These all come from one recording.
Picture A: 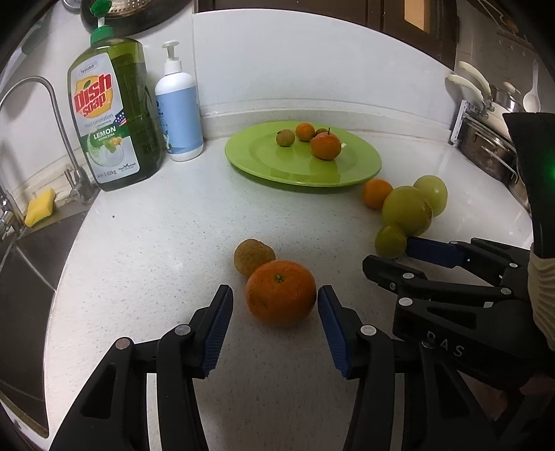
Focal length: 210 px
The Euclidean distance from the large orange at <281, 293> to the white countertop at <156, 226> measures 15.4 cm.
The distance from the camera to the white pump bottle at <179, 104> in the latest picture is 22.4 cm.
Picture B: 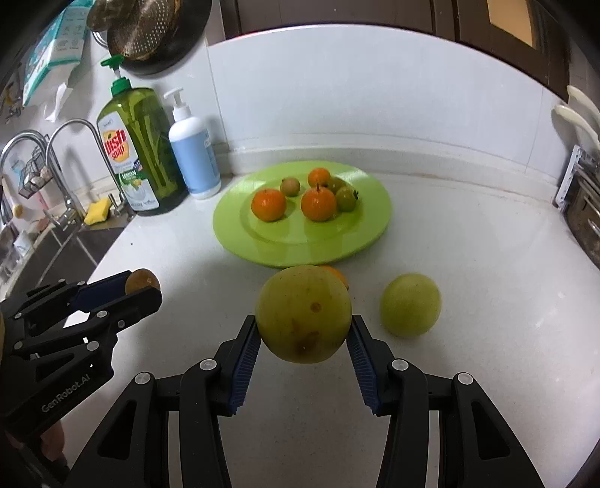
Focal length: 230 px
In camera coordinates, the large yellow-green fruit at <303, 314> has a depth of 9.4 cm.
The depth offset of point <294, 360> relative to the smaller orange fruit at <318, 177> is -19.8 cm.
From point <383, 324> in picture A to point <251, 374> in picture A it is 9.5 cm.
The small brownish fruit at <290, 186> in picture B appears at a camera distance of 29.7 cm.
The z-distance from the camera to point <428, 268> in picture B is 21.2 cm.
